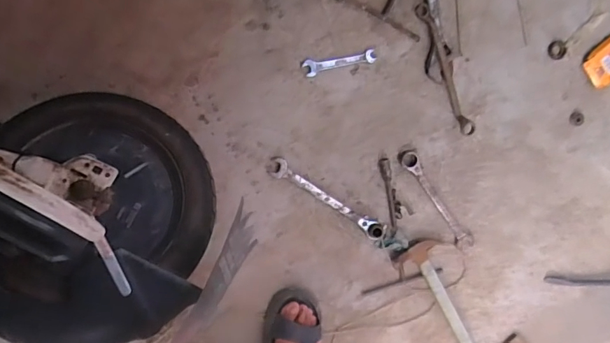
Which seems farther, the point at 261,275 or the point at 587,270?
the point at 587,270

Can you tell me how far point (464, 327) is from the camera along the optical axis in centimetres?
106.4

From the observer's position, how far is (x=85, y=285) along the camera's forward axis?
638mm

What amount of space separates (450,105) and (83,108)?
720 millimetres

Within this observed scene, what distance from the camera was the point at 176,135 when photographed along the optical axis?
0.75 m

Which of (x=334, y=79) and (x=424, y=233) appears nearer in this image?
(x=334, y=79)

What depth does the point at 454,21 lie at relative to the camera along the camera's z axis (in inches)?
37.34

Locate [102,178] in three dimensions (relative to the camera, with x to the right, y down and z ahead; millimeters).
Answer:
(-288, 10, 641)

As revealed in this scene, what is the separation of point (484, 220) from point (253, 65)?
62.3 cm

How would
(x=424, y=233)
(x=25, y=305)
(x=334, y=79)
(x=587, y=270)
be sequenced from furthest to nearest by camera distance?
(x=587, y=270) > (x=424, y=233) > (x=334, y=79) > (x=25, y=305)

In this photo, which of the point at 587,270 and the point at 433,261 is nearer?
the point at 433,261

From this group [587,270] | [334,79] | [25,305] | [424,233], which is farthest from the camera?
[587,270]

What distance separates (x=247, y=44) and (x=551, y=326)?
1008 millimetres

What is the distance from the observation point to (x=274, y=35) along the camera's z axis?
2.917 feet

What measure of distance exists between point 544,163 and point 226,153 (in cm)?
73.4

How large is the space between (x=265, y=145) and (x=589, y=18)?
2.569ft

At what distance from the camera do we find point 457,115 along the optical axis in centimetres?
98.2

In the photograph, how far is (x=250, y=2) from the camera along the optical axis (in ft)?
2.87

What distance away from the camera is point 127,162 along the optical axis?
0.71 meters

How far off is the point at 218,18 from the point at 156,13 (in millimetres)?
119

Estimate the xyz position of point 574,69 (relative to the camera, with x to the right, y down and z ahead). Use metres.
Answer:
(0.614, -0.233, 1.028)

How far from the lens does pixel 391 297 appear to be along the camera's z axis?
1036mm

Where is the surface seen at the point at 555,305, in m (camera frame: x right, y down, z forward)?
(0.630, 0.335, 1.132)
